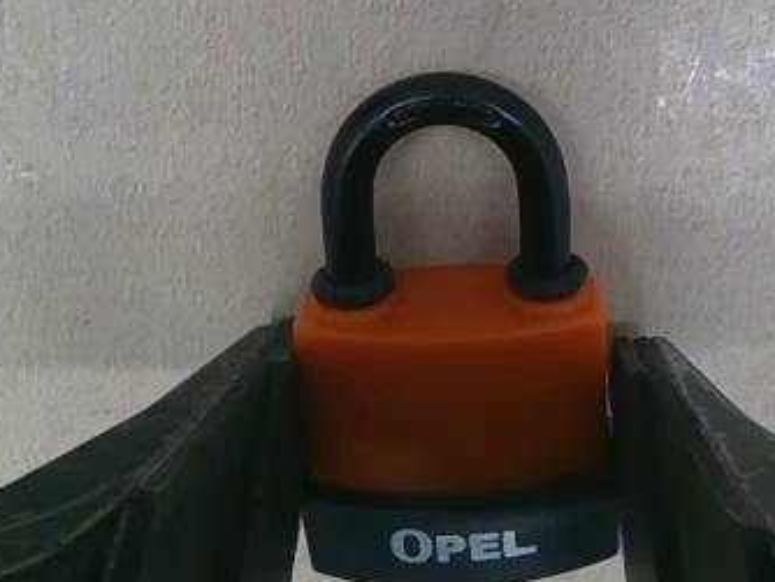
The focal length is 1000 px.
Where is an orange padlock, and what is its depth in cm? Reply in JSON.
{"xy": [451, 353], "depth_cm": 12.8}
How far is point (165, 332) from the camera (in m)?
0.148
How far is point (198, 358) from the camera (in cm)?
15.0
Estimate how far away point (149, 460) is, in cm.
9.0
